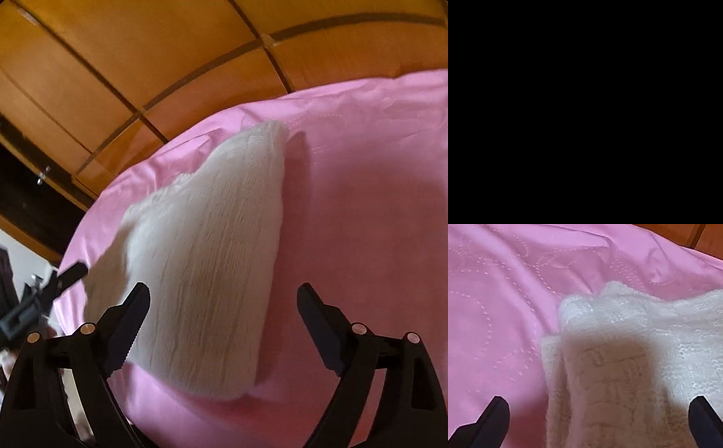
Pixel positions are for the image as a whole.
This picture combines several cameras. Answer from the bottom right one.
The spot at pixel (494, 255) sits 0.321 m from the camera.
The distance between the lens and the spot at pixel (509, 258) is 0.321 m.
Measured point to point, the spot at pixel (509, 258) and the spot at pixel (688, 232) are 0.311 m apart.
The camera sees the spot at pixel (701, 228) at a depth of 0.412 m.
The estimated depth of the spot at pixel (688, 232) from the camera is 0.419 m.
In camera coordinates, the spot at pixel (575, 263) has a depth of 0.345 m.
